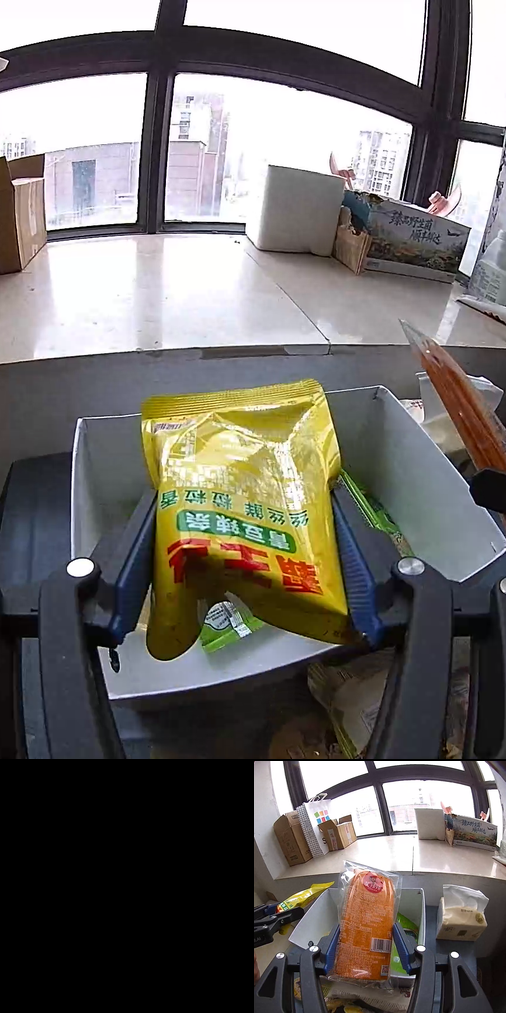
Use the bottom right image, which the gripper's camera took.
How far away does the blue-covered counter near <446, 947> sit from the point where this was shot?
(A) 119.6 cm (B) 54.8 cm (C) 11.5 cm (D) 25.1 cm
(D)
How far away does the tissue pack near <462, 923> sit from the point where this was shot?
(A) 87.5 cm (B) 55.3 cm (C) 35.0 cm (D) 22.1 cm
(D)
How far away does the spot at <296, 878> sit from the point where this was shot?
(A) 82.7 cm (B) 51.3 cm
(B)
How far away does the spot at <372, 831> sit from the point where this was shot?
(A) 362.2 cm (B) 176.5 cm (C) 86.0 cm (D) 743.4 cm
(C)
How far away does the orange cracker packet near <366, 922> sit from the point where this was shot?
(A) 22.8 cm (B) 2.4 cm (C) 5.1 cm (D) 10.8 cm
(D)
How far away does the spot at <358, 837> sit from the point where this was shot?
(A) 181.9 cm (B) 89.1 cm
(B)
